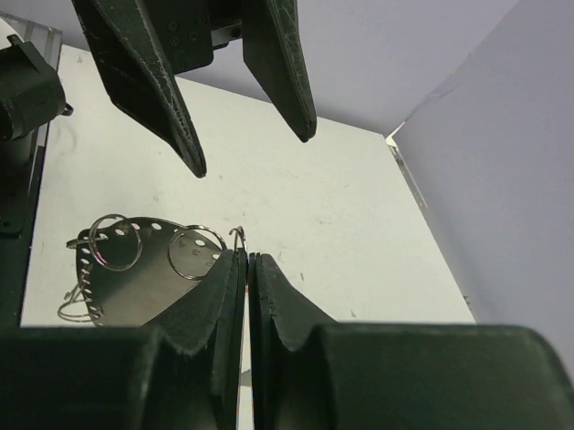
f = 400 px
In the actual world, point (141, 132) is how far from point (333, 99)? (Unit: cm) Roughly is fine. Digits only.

44

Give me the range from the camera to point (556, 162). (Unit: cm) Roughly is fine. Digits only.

69

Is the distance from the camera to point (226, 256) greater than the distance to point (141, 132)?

No.

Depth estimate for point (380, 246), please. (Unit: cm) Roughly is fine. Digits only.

71

